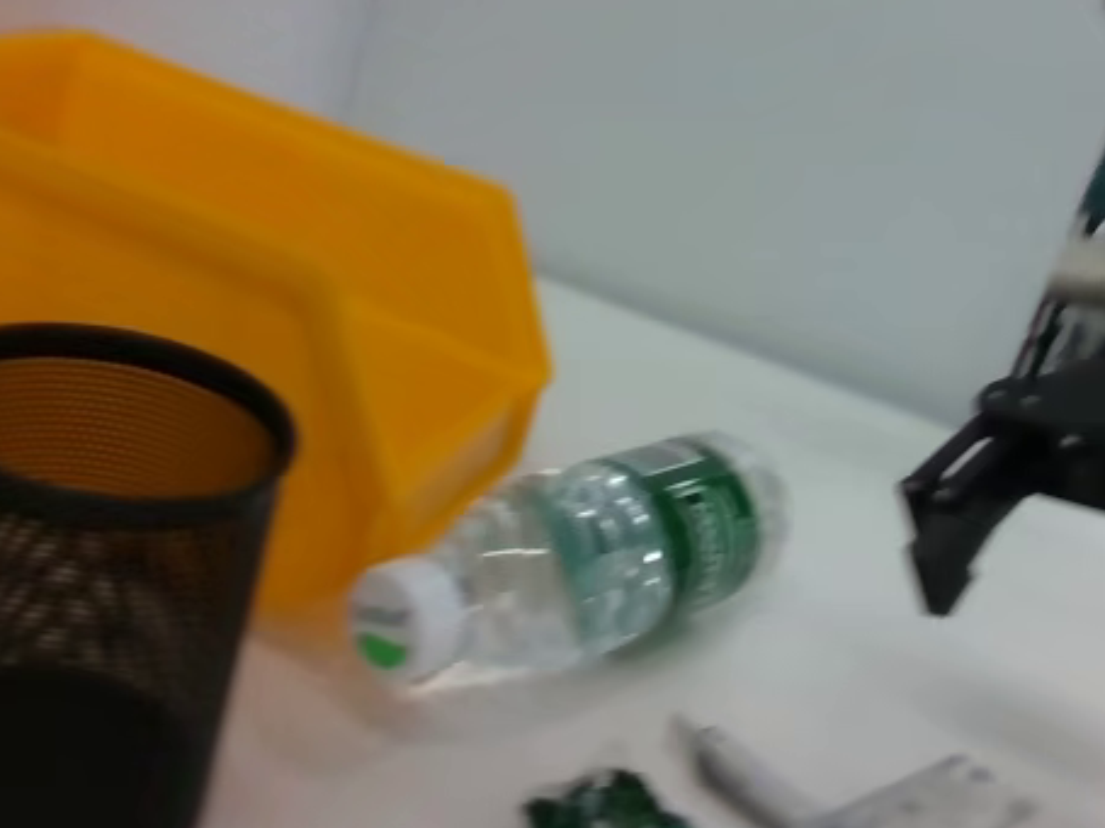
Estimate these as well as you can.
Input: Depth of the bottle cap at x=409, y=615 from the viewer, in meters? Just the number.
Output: 0.396
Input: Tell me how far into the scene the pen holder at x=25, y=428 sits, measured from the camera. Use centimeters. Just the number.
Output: 35.0
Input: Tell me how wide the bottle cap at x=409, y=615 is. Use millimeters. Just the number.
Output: 32
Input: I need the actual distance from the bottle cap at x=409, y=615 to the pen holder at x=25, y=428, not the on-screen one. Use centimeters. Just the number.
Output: 11.1
